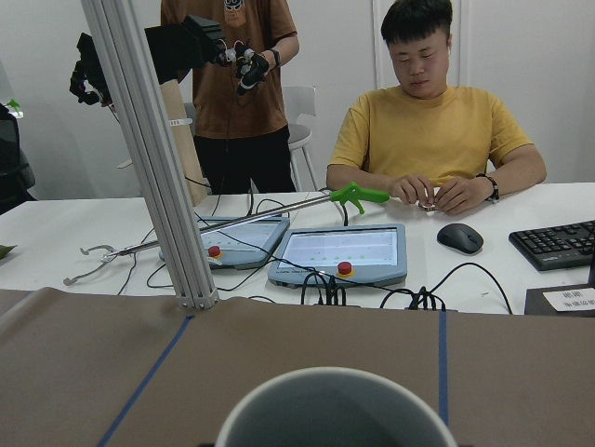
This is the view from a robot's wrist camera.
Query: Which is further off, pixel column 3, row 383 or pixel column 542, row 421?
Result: Pixel column 3, row 383.
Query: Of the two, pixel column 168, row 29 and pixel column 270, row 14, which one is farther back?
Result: Pixel column 270, row 14.
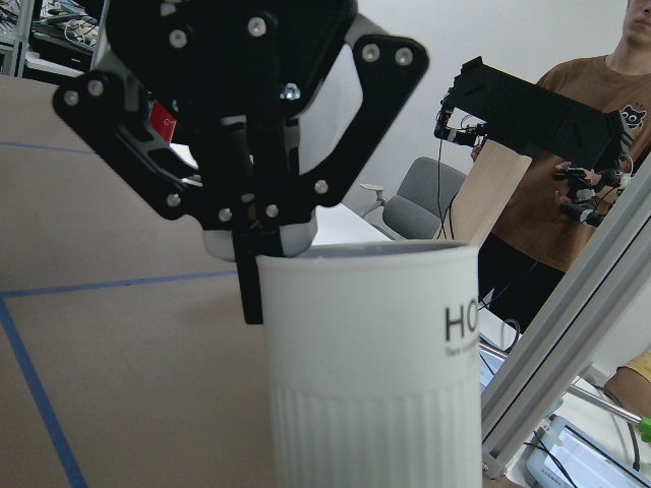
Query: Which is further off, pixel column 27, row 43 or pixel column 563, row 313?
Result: Pixel column 27, row 43.
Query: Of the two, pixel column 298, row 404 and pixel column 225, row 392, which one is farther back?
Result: Pixel column 225, row 392.
